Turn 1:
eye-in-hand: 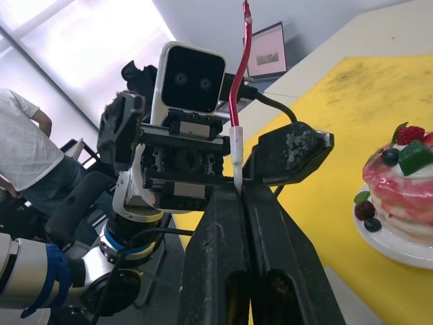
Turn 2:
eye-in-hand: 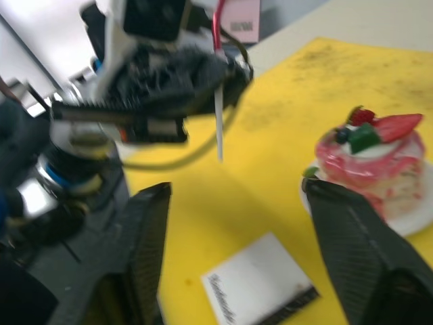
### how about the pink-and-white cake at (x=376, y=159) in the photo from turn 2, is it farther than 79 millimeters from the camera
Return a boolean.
True

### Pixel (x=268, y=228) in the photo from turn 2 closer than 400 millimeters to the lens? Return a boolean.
True

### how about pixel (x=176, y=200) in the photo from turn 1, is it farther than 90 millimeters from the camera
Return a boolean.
True

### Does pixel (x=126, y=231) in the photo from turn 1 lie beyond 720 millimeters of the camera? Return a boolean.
False

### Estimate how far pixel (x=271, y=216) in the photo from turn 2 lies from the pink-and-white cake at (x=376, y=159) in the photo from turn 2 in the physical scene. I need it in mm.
That's roughly 123 millimeters.

